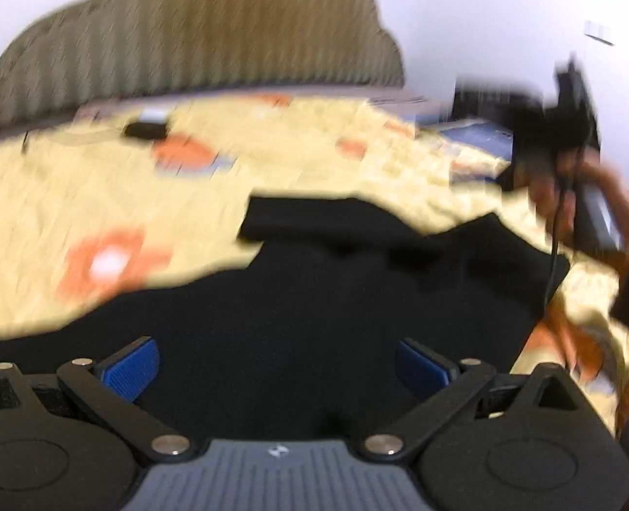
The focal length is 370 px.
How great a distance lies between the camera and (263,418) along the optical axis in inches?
6.49

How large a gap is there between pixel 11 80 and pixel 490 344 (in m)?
1.128

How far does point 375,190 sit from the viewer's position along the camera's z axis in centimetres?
42.5

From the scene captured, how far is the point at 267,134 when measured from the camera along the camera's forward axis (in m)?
0.562

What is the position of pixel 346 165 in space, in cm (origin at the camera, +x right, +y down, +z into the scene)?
(4.5, -12.3, 48.6)

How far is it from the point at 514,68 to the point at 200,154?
2.024 m

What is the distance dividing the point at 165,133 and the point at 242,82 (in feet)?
2.826

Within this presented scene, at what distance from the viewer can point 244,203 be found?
0.353 metres

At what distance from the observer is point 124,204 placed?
1.051 ft

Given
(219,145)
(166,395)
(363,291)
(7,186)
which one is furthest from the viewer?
(219,145)

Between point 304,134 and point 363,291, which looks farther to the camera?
point 304,134

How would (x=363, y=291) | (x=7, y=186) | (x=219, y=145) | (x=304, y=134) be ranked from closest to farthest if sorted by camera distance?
1. (x=363, y=291)
2. (x=7, y=186)
3. (x=219, y=145)
4. (x=304, y=134)

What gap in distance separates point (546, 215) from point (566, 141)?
0.213 feet

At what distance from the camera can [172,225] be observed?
30.0 centimetres

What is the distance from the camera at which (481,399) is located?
8.4 centimetres

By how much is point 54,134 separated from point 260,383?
0.600 meters

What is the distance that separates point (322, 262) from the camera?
0.906ft

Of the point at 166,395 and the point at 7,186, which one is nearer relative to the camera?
the point at 166,395

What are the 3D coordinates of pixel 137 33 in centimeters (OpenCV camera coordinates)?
(-51.3, -66.8, 83.3)

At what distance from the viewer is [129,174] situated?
1.233ft

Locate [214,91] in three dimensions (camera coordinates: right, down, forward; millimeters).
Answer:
(-336, -572, 1130)

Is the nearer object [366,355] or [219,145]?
[366,355]

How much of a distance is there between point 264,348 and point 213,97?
108.9 centimetres
